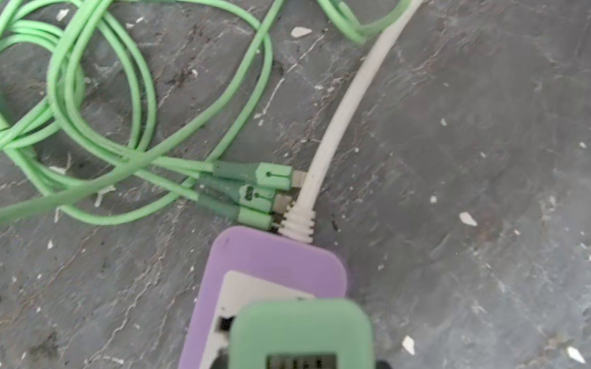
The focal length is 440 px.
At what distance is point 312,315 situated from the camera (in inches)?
3.24

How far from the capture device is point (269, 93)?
0.195 m

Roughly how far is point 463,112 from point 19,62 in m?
0.213

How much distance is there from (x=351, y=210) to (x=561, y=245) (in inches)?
3.21

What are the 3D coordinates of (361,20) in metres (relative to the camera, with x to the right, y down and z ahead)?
(0.030, -0.071, 0.193)

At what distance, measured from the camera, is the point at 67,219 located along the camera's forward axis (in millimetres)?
201

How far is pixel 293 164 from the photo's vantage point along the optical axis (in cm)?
18.9

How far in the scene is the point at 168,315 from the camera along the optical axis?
0.619 feet

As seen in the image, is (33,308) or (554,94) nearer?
(554,94)

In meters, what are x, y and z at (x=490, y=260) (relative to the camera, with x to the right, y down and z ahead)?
(0.076, 0.027, 0.173)

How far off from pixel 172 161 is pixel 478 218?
0.405 feet

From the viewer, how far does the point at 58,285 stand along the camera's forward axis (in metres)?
0.197

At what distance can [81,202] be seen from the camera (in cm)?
20.2

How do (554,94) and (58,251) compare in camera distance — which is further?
(58,251)

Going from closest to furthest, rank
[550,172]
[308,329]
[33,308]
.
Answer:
1. [308,329]
2. [550,172]
3. [33,308]

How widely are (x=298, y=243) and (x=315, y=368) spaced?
7.4cm

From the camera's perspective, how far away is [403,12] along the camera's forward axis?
0.622ft

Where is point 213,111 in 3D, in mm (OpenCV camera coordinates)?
(-34, -29, 181)

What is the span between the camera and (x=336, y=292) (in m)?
0.151

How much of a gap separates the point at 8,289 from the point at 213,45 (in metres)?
0.134

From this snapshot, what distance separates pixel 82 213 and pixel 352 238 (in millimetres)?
113

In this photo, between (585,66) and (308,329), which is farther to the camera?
(585,66)

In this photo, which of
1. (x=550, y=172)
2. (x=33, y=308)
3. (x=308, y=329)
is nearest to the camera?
(x=308, y=329)
